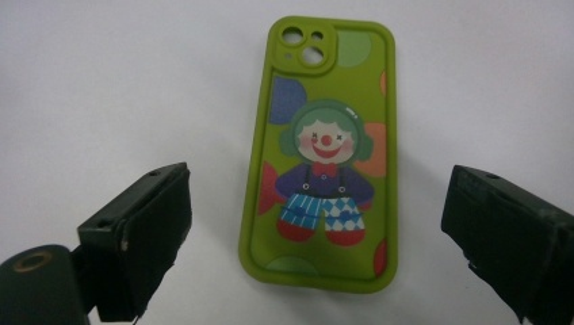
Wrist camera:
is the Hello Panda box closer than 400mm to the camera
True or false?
No Hello Panda box in this image
What's the camera depth reading for the lime-green rubbery phone case? (Unit: millimeters) Number only.
155
260mm: is the spot at 203,221 farther than that from the camera? True or false?
False
